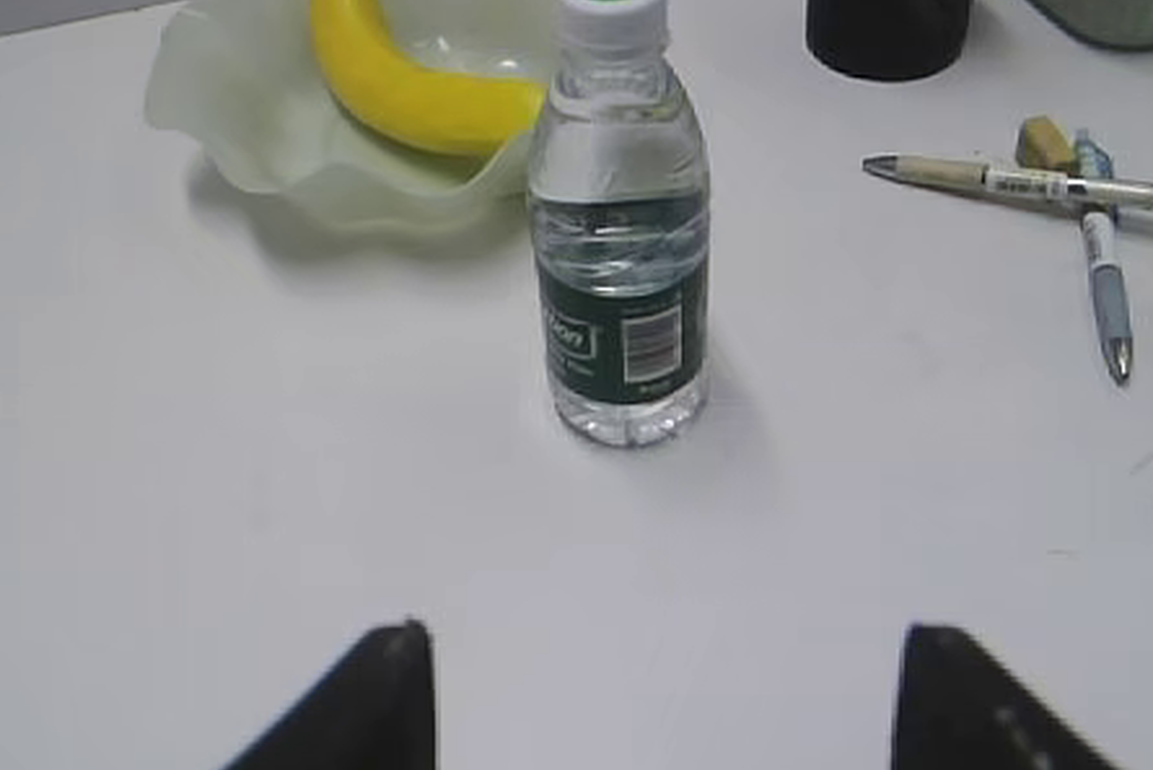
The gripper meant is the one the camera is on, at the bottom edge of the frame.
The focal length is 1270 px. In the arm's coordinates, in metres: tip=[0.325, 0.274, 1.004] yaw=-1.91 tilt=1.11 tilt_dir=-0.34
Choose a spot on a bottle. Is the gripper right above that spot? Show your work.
Bottle: pixel (620, 239)
Where the gripper would land: below the image
Offset right in the image ≈ -0.009 m
Offset up in the image ≈ 0.235 m
Image right, in the arm's axes = (cos(yaw), sin(yaw)) = (cos(-1.91), sin(-1.91)) = (-0.333, -0.943)
Image up, in the arm's axes = (-sin(yaw), cos(yaw)) = (0.943, -0.333)
Move = offset right * image right + offset up * image up = -0.009 * (-0.333, -0.943) + 0.235 * (0.943, -0.333) = (0.225, -0.070) m
New position = tip + move = (0.325, 0.274) + (0.225, -0.070) = (0.550, 0.204) m
Distance to move = sqrt(0.225^2 + (-0.070)^2) = 0.236 m
Lined up (within 0.02 m)? 0.236 >= 0.02, so no
